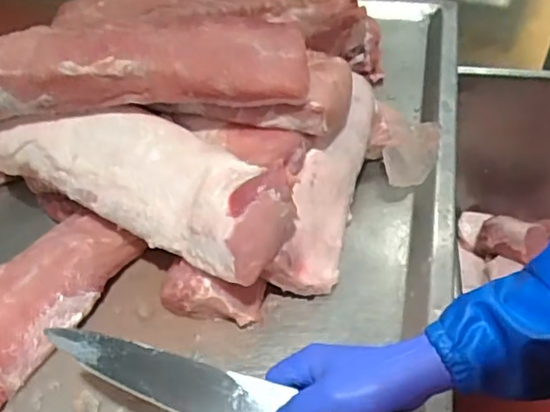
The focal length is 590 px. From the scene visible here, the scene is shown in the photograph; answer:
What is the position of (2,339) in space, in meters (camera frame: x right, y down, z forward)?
(-0.287, 0.141, 0.607)

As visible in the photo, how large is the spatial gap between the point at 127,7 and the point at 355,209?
1.489 feet

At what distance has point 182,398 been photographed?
0.490 m

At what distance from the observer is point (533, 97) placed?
1289 millimetres

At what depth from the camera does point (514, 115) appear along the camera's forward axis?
130.8 cm

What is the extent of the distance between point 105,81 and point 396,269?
40.1cm

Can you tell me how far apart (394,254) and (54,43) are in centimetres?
47.9

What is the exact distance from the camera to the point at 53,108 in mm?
672

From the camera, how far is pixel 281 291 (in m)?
0.688

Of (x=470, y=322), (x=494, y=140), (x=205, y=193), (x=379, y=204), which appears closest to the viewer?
(x=470, y=322)

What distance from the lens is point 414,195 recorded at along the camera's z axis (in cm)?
79.0

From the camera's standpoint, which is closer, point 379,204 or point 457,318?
point 457,318

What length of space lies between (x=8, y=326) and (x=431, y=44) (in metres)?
0.841

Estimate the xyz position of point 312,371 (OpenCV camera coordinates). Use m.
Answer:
(0.029, 0.131, 0.466)

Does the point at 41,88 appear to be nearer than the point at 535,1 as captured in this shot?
Yes

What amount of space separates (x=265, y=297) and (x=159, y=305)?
125 mm

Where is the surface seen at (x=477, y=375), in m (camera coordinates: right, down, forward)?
(0.148, 0.124, 0.437)

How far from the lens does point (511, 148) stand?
1.364 metres

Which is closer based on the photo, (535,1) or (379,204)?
(379,204)

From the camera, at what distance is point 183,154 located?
0.661 meters

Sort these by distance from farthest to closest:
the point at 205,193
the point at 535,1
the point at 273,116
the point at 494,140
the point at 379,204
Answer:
1. the point at 535,1
2. the point at 494,140
3. the point at 379,204
4. the point at 273,116
5. the point at 205,193

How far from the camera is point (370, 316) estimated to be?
666 mm

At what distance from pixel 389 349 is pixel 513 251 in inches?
36.30
